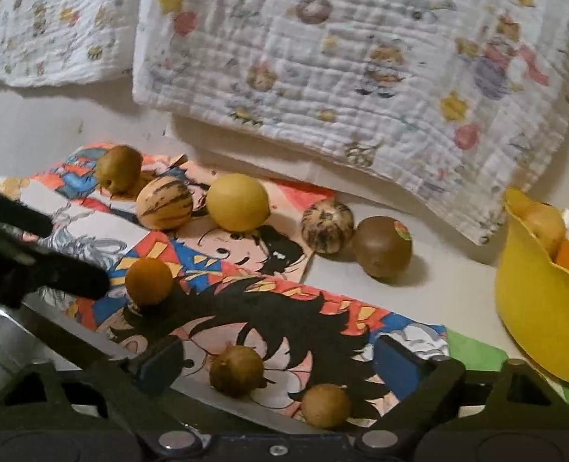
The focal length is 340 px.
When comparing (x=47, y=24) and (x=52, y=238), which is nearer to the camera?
(x=52, y=238)

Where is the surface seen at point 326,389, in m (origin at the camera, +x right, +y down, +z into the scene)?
(0.022, 0.081, 0.164)

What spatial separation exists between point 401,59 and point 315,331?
0.837ft

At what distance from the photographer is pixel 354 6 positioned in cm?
27.8

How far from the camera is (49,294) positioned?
0.691 ft

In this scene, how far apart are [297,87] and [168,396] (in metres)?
0.297

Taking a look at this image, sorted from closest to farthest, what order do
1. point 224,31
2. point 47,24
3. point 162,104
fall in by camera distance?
point 224,31 < point 162,104 < point 47,24

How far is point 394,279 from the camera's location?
0.304 metres

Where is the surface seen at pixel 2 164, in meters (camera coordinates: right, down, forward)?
(-0.652, -0.171, 0.594)

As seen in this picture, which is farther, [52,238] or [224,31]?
[224,31]

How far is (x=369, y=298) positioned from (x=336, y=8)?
274 millimetres

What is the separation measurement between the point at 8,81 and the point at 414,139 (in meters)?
0.710

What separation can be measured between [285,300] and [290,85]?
214 millimetres

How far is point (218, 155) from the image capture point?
0.412m

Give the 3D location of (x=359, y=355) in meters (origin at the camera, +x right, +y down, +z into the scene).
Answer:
(0.051, 0.082, 0.218)

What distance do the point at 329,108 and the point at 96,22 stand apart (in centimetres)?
33.3

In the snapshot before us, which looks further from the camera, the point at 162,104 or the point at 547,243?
the point at 162,104

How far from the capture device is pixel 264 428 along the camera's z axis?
149mm

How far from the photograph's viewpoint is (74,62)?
0.395m

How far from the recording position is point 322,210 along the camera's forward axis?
0.310 m

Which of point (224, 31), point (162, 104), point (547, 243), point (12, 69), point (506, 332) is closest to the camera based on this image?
point (547, 243)

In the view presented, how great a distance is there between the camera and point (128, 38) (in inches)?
14.12

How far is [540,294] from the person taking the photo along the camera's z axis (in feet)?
0.663
